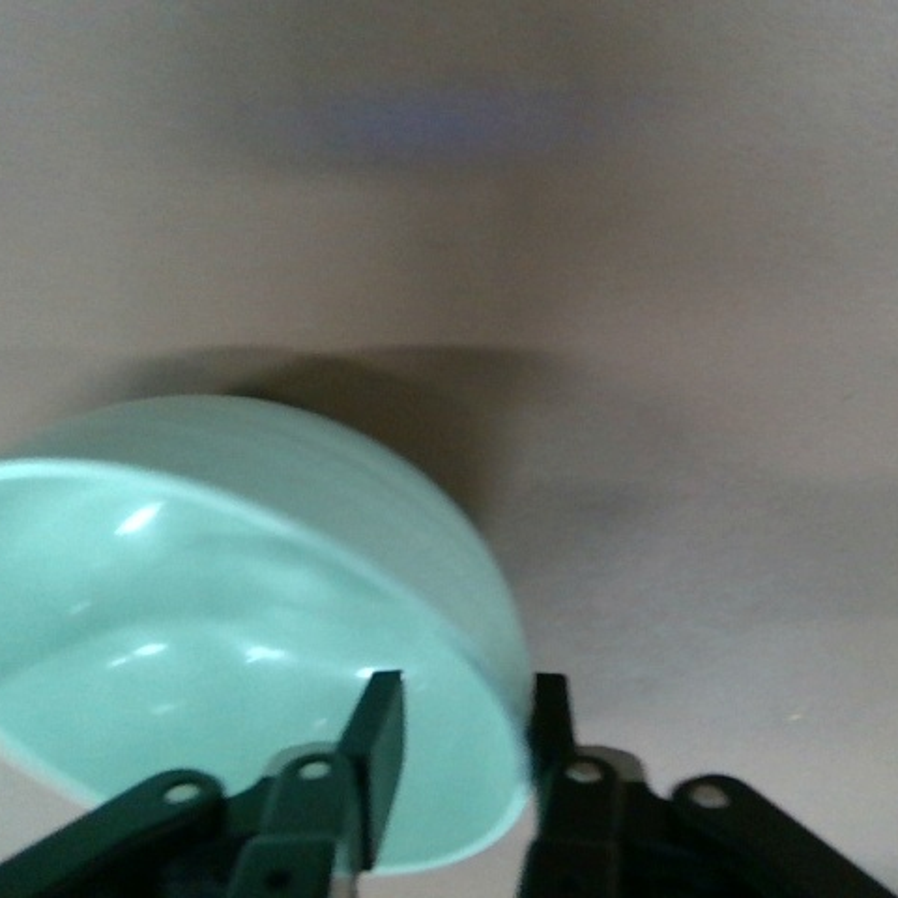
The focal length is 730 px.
Lining up the fingers on the green bowl at (x=174, y=580) means moving them 79 mm to the left and 23 mm up.
